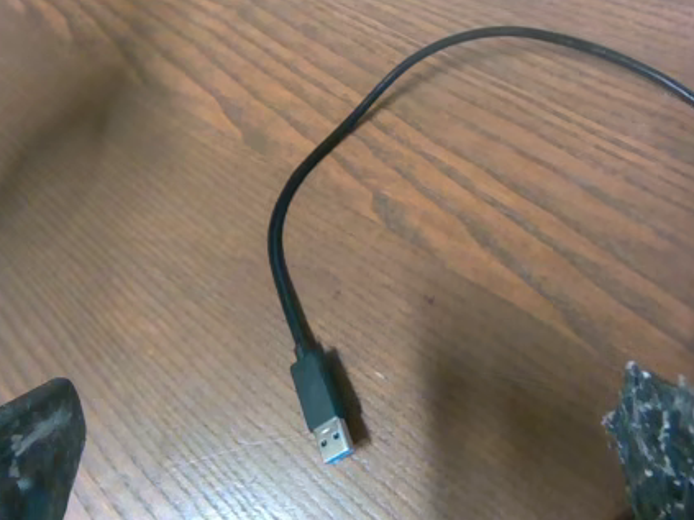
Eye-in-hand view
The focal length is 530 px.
For the log: distance between pixel (519, 156) and pixel (271, 369)?
(A) 0.077 m
(B) 0.138 m
B

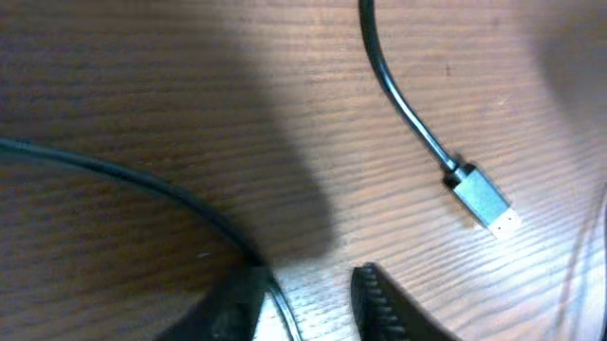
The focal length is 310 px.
For the log: distance between pixel (55, 267) and pixel (275, 216)?
(A) 0.111 m
(B) 0.058 m
(C) 0.030 m
(D) 0.016 m
B

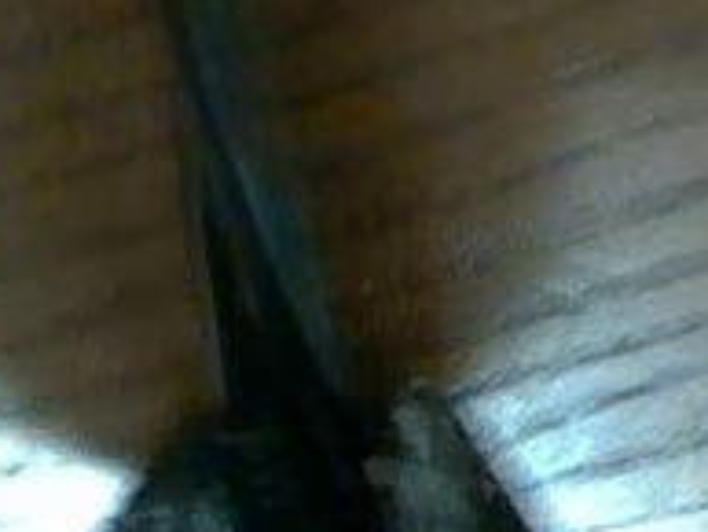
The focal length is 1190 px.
For the log: distance between pixel (431, 464) and pixel (651, 229)?
(A) 0.041 m
(B) 0.024 m
B

